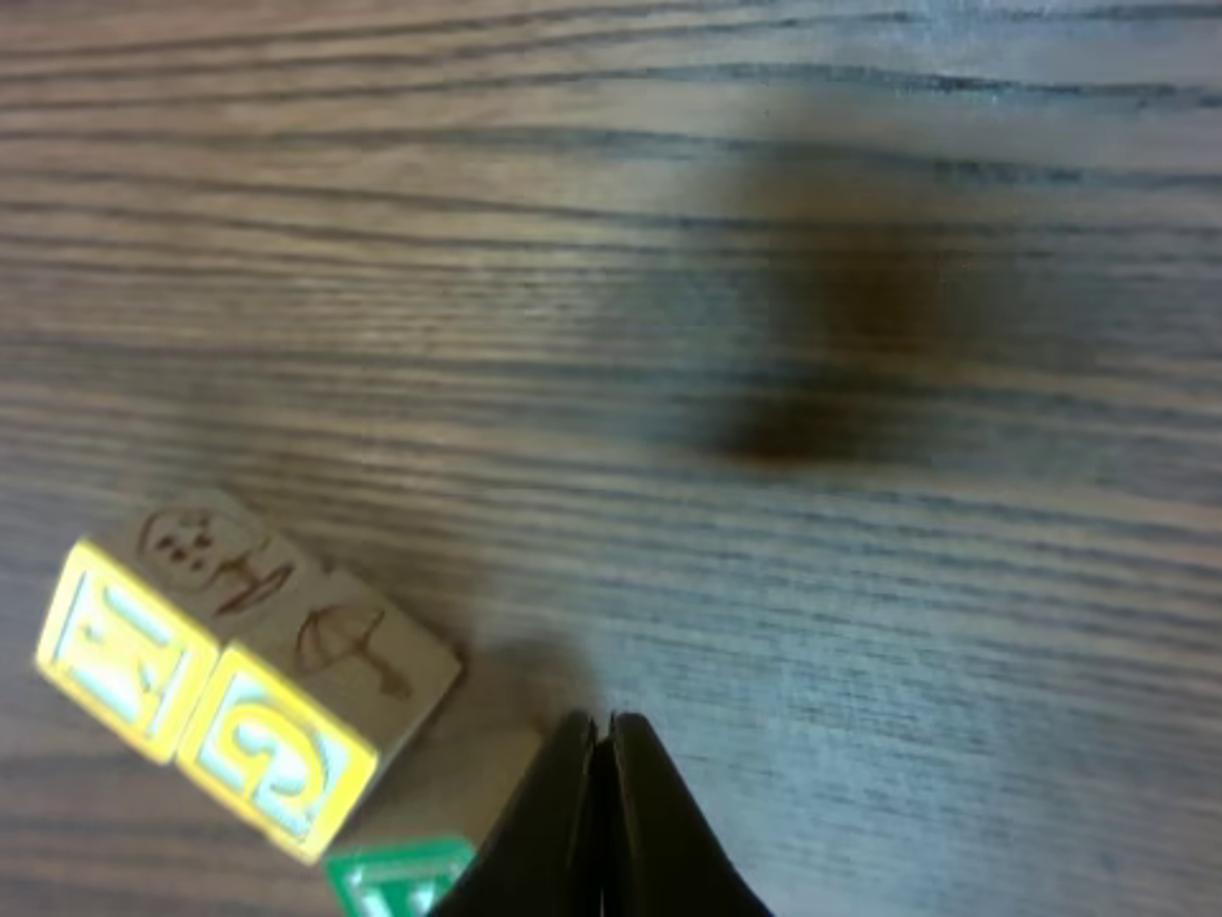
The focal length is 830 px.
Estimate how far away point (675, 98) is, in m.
0.113
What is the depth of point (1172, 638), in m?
0.114
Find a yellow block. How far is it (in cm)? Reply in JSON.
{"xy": [268, 752], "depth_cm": 12.9}
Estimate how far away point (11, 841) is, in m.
0.209
